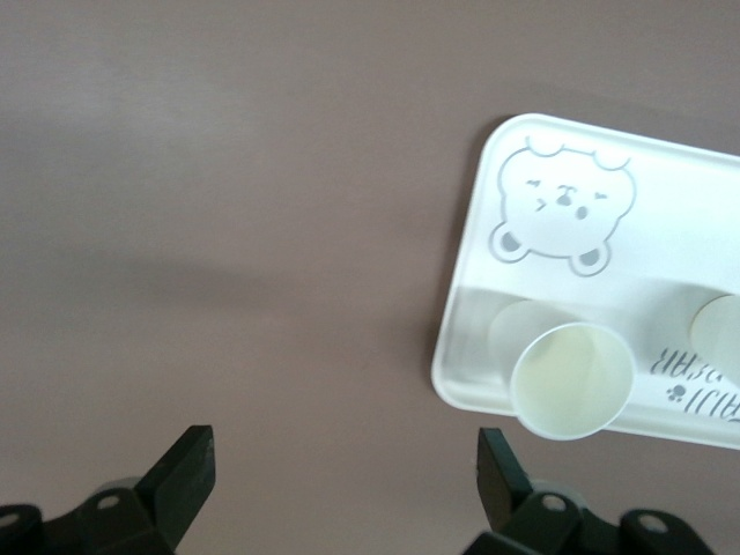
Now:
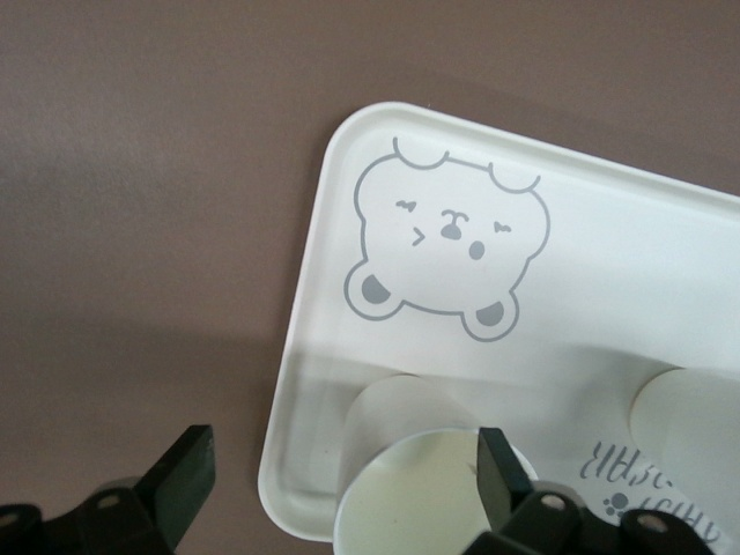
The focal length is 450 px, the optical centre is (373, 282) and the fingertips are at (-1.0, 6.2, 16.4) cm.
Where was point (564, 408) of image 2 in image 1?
[641, 324]
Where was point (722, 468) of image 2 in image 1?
out of view
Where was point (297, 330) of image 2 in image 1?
[459, 270]
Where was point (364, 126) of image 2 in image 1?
[508, 130]
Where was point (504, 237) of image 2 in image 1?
[602, 203]
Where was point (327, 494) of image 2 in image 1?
[474, 381]
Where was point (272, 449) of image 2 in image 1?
[440, 351]
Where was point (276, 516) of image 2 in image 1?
[445, 394]
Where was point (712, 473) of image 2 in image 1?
out of view
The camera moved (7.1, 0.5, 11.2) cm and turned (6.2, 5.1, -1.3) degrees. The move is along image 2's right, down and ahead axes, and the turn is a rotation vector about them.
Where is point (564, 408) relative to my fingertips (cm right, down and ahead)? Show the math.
Same point in image 1: (641, 324)
Lens distortion: small
Corrected for the turn = (641, 324) rotated by (-6.2, -5.1, 1.3) degrees = (592, 376)
Shift in y = 376 − 408 = -32 px
Pixels from centre = 376 − 282 = 94 px
Depth = (focal length × move down − pixels from centre × move ahead) / shift = (450 × 0.5 − 94 × 11.2) / (-32) = (225 − 1052.8) / (-32) = -827.8 / (-32) = 25.9 cm
Right of the camera ≈ 11.1 cm
Down from the camera ≈ 7.3 cm
Offset = (right, down, depth) − fingertips = (11.1, 7.3, 25.9) − (-1.0, 6.2, 16.4) = (12.1, 1.1, 9.5) cm
Between the fingers? no
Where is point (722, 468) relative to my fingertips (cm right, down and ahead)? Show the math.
Same point in image 1: out of view, so can't triangulate
Depth ≈ 19.0 cm
Right of the camera ≈ 14.9 cm
Down from the camera ≈ 8.0 cm
Offset = (right, down, depth) − fingertips = (14.9, 8.0, 19.0) − (-1.0, 6.2, 16.4) = (15.9, 1.8, 2.6) cm
Between the fingers? no
